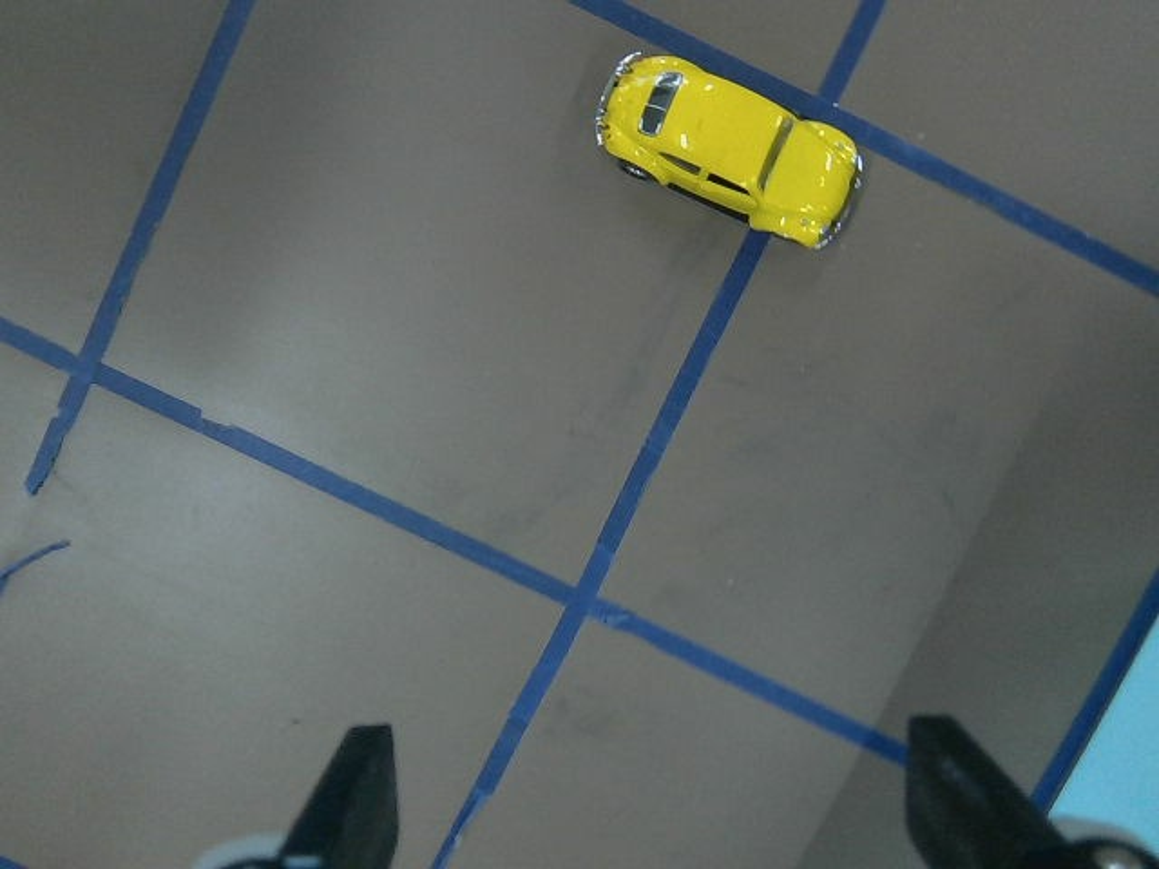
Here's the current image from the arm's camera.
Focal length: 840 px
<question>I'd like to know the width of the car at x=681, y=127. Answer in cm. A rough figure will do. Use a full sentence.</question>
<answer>The estimated width of the car at x=681, y=127 is 5 centimetres.</answer>
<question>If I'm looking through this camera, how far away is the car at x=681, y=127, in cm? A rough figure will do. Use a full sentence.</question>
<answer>The distance between the lens and the car at x=681, y=127 is 33 centimetres.</answer>
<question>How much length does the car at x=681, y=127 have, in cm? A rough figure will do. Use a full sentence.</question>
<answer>The length of the car at x=681, y=127 is about 11 centimetres.</answer>
